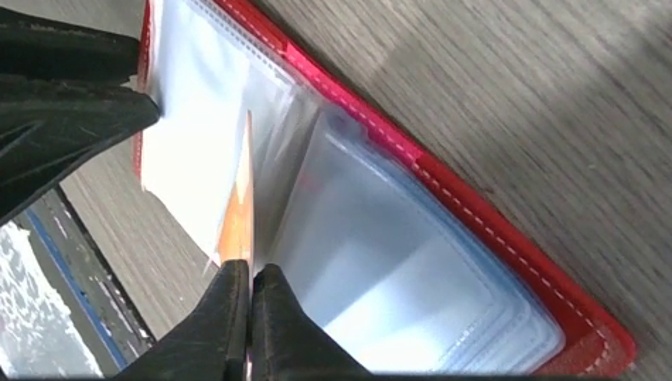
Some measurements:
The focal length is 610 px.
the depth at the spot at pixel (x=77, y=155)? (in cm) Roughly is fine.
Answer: About 20 cm
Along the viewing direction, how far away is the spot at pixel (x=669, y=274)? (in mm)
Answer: About 114 mm
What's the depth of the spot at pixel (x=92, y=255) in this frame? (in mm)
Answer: About 334 mm
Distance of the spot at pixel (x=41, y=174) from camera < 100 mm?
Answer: No
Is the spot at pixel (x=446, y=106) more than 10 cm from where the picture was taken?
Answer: Yes
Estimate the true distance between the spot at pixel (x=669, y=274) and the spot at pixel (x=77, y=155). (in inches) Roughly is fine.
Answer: About 7 in
